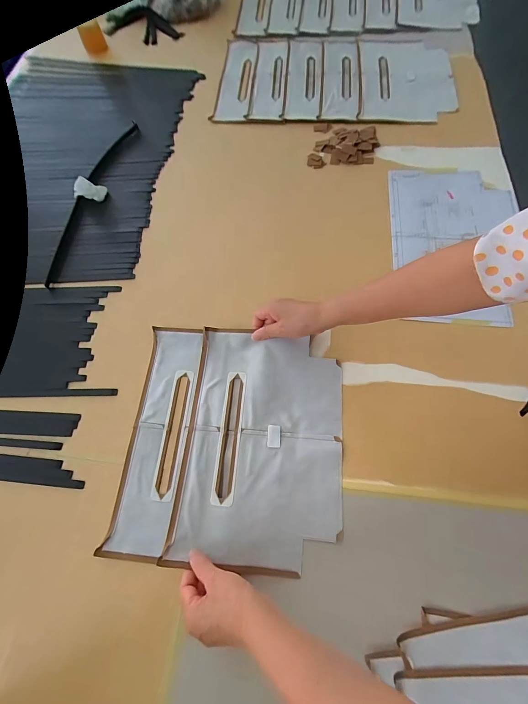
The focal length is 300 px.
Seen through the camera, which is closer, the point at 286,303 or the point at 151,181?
the point at 286,303

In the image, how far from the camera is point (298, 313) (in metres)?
0.472

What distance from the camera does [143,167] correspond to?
692mm

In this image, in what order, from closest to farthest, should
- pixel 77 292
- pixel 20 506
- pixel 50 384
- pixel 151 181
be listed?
pixel 20 506
pixel 50 384
pixel 77 292
pixel 151 181

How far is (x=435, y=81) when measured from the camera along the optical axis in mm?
768

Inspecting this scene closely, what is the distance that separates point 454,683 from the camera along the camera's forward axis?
346 millimetres

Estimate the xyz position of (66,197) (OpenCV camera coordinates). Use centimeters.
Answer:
(-42.3, -33.1, 64.8)

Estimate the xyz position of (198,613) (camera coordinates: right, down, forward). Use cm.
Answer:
(-7.2, 28.9, 33.5)

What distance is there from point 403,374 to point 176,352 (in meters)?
0.378

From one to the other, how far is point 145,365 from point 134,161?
0.510 metres

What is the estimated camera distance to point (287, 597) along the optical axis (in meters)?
0.392

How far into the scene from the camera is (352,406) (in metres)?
0.481

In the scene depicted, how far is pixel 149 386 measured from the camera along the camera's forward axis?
1.642ft

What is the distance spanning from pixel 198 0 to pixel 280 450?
1174mm

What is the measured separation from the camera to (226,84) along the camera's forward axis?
28.68 inches

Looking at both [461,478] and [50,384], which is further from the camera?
[50,384]

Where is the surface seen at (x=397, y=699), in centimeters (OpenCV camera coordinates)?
(10.0, 26.0, 22.7)

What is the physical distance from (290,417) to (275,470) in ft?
0.272

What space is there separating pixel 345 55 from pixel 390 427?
96.4 centimetres

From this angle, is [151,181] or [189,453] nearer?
[189,453]

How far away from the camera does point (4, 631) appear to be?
0.401 metres

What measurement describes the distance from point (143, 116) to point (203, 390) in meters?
0.708

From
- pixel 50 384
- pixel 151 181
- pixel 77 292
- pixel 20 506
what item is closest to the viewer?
pixel 20 506
